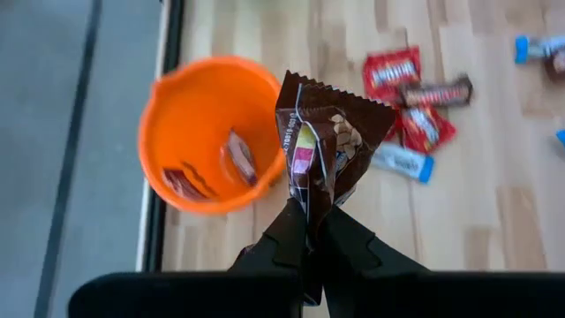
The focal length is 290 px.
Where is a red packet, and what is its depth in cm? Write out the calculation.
Pixel: (428, 131)
Edges: (404, 131), (452, 126)
Size in the image = √((452 - 404)² + (131 - 126)²) = 48 px
Actual size ≈ 6.3 cm
Depth = focal length · actual size / size in the image = 290 · 6.3 / 48 = 38.1 cm
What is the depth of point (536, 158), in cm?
35.5
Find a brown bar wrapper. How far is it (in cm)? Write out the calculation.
Pixel: (334, 124)
Edges: (303, 206), (342, 91)
Size in the image = √((342 - 303)² + (206 - 91)²) = 121 px
Actual size ≈ 4.0 cm
Depth = focal length · actual size / size in the image = 290 · 4.0 / 121 = 9.6 cm
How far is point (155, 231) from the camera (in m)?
0.415
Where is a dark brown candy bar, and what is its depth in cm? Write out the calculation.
Pixel: (442, 95)
Edges: (402, 100), (472, 88)
Size in the image = √((472 - 402)² + (100 - 88)²) = 71 px
Actual size ≈ 8.9 cm
Depth = focal length · actual size / size in the image = 290 · 8.9 / 71 = 36.4 cm
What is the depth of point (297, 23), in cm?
45.3
